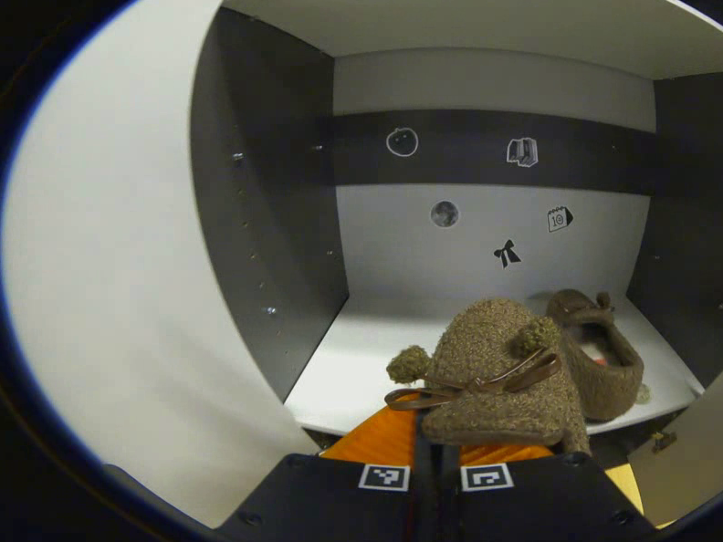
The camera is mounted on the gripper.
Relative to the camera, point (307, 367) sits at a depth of 34.4 centimeters.
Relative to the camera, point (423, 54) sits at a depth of 28.9 centimeters.
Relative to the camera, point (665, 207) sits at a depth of 23.3 centimeters.
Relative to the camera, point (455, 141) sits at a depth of 33.8 centimeters.
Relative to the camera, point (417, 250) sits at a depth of 43.0 centimeters.
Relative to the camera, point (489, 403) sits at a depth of 9.6 centimeters.
